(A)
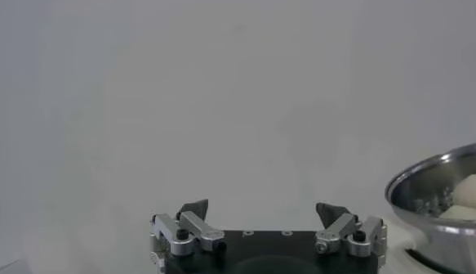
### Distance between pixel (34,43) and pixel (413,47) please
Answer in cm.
about 91 cm

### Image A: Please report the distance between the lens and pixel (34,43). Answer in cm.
about 67 cm

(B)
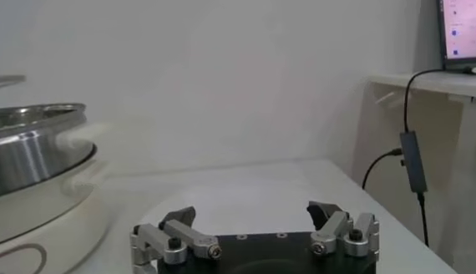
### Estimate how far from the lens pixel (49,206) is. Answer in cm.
about 36 cm

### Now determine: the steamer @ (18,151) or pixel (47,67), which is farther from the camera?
pixel (47,67)

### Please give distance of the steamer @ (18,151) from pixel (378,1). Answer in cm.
about 79 cm

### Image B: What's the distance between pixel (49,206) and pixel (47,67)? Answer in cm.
about 44 cm

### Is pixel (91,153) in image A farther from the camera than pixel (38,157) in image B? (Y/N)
Y

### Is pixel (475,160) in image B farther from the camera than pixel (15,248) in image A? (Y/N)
N

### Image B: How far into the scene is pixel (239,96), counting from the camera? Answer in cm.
about 72 cm

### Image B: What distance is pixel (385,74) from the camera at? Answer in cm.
about 74 cm

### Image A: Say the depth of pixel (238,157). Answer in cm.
about 65 cm

